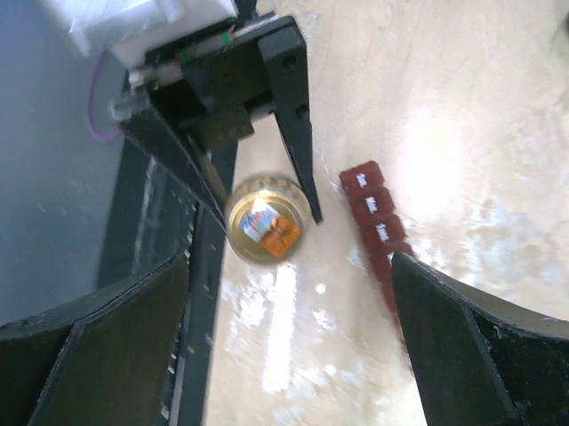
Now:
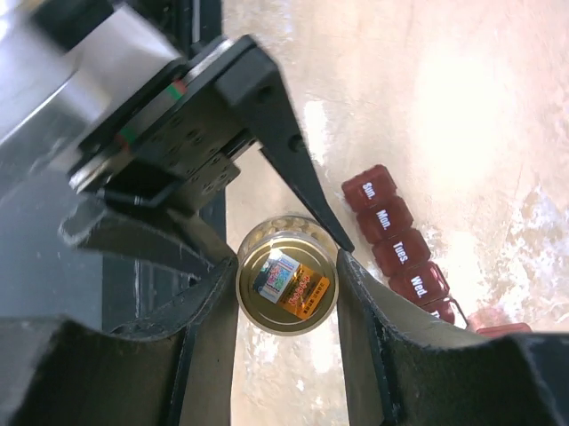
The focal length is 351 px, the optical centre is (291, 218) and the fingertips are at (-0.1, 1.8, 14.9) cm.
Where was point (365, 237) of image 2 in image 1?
[355, 219]
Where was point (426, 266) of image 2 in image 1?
[401, 245]
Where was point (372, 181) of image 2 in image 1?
[365, 173]
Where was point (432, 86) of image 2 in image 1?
[420, 108]
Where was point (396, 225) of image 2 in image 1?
[380, 211]
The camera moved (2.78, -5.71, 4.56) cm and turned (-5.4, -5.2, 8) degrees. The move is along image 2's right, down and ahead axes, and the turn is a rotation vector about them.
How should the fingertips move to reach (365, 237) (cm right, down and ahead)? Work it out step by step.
In image 1: (355, 219)
Lens distortion: small
Without the rotation = (355, 219) rotated by (5.4, 5.2, -8) degrees = (386, 174)
Parallax in y = 174 - 237 = -63 px
Pixels from centre = 174 - 218 = -44 px
Depth = (focal length * move down - pixels from centre * move ahead) / parallax = (351 * (-5.71) - (-44) * 4.56) / (-63) = (-2004.21 - (-200.64)) / (-63) = -1803.57 / (-63) = 28.6 cm
Right of the camera = (x - centre x) * depth / focal length = (365 - 291) * 28.6 / 351 = 6.0 cm
Down from the camera = (y - centre y) * depth / focal length = (237 - 218) * 28.6 / 351 = 1.5 cm
From the fingertips = (right, down, depth) - fingertips = (6.0, 1.5, 28.6) - (-0.1, 1.8, 14.9) = (6.1, -0.3, 13.7) cm
Would the fingertips close on that exact spot? no
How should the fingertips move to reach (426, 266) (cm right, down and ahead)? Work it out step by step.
In image 1: (401, 245)
Lens distortion: small
Without the rotation = (401, 245) rotated by (5.4, 5.2, -8) degrees = (437, 194)
Parallax in y = 194 - 266 = -72 px
Pixels from centre = 194 - 218 = -24 px
Depth = (focal length * move down - pixels from centre * move ahead) / parallax = (351 * (-5.71) - (-24) * 4.56) / (-72) = (-2004.21 - (-109.44)) / (-72) = -1894.77 / (-72) = 26.3 cm
Right of the camera = (x - centre x) * depth / focal length = (426 - 291) * 26.3 / 351 = 10.1 cm
Down from the camera = (y - centre y) * depth / focal length = (266 - 218) * 26.3 / 351 = 3.6 cm
From the fingertips = (right, down, depth) - fingertips = (10.1, 3.6, 26.3) - (-0.1, 1.8, 14.9) = (10.2, 1.8, 11.4) cm
Would the fingertips close on that exact spot? no
